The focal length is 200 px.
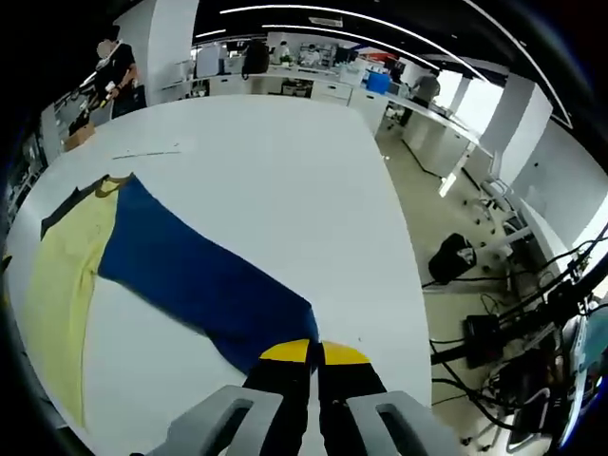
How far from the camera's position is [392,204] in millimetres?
319

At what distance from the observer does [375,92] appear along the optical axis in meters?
1.557

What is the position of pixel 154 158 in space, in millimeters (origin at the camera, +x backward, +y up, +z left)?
(-317, 199, 353)

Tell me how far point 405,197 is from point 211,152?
74.78 inches

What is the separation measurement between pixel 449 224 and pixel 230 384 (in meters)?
2.233

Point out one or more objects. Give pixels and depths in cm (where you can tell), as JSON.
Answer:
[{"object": "table", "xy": [285, 171], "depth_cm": 32.5}, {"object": "blue sleeve", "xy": [204, 275]}]

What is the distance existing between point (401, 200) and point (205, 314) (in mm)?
1958

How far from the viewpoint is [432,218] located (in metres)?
1.730

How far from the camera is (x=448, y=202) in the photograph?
77.96 inches

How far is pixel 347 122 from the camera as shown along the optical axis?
0.555 metres

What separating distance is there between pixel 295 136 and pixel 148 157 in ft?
1.185

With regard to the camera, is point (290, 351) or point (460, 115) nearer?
point (290, 351)

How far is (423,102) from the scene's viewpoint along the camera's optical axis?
2536 millimetres

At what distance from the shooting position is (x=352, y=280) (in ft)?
0.714

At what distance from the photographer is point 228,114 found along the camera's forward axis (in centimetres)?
49.1

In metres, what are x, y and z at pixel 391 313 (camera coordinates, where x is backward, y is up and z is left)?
(-0.199, -0.074, -0.088)

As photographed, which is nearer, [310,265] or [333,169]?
[310,265]

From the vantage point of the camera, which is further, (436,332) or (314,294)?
(436,332)
